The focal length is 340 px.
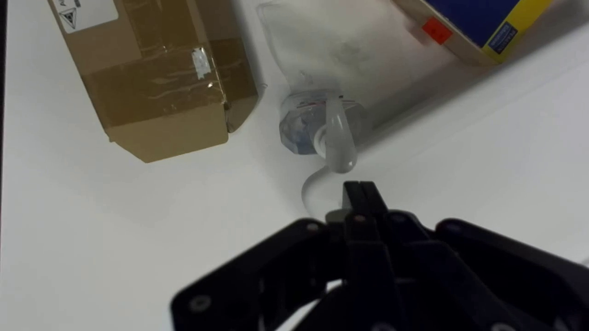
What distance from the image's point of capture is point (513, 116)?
0.806 feet

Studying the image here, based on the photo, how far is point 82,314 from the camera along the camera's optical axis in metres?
0.429

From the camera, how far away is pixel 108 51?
28.7cm

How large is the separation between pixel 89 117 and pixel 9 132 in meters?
0.087

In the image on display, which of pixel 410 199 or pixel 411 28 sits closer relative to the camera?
pixel 410 199

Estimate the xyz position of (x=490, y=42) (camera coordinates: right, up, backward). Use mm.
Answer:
(177, 114, -310)

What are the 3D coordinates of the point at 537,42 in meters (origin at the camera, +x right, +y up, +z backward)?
(0.176, 0.091, -0.248)

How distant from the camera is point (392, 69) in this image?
0.353 metres

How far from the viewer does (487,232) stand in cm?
11.8

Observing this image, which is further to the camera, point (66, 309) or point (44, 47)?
point (66, 309)

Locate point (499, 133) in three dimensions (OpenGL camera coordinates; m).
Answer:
(0.150, 0.025, -0.249)

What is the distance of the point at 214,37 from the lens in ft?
0.934

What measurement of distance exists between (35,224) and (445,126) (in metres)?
0.445

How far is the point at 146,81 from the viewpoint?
0.959 ft

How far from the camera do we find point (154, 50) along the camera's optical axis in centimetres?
28.4

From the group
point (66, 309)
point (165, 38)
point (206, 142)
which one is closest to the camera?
point (165, 38)

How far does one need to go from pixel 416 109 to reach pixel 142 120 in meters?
0.264

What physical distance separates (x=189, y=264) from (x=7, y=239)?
21.0 centimetres

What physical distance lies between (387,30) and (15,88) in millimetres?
383

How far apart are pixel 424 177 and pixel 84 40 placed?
302 millimetres

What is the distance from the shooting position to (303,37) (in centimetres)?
34.1

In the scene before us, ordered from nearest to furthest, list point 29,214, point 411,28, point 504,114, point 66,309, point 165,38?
point 504,114 → point 165,38 → point 411,28 → point 29,214 → point 66,309

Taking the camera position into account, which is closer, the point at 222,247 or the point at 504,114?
the point at 504,114
